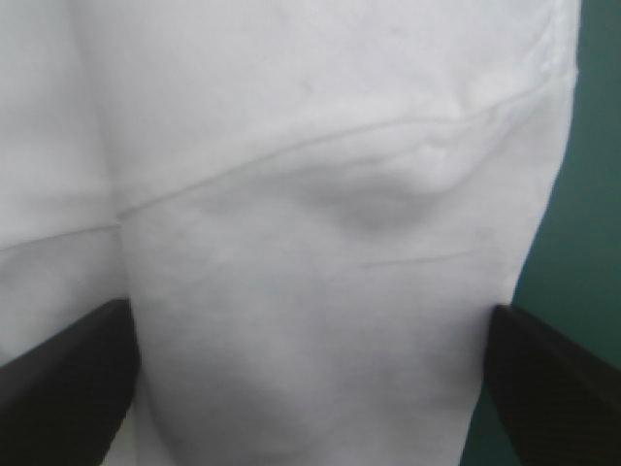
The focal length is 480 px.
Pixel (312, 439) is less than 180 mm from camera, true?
Yep.

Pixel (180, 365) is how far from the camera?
Around 113 mm.

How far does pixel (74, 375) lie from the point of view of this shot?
Around 91 mm.

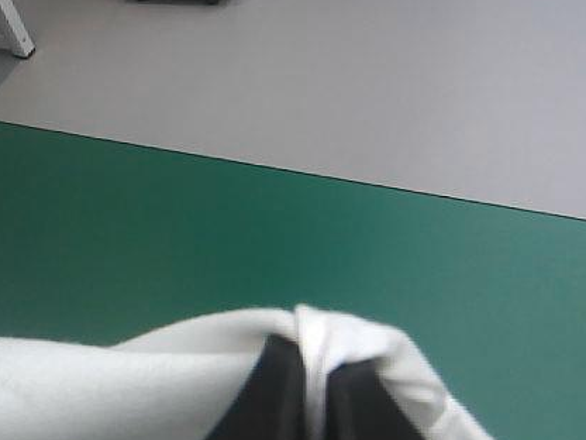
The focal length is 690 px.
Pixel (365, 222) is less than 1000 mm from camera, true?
Yep.

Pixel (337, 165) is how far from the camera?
Around 1605 mm.

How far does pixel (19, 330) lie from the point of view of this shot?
Around 648 mm.

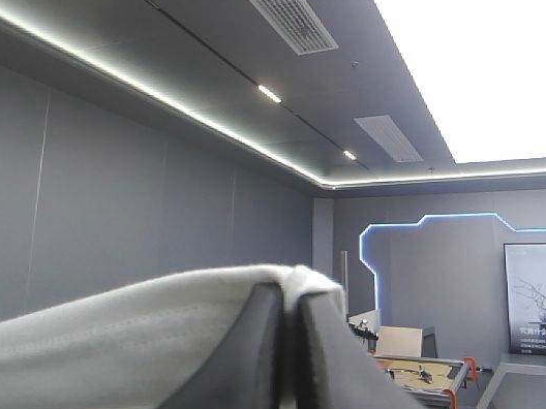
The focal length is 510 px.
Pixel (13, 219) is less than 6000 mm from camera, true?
Yep.

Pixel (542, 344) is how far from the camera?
Around 4778 mm.

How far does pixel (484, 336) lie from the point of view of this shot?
Around 5010 mm.

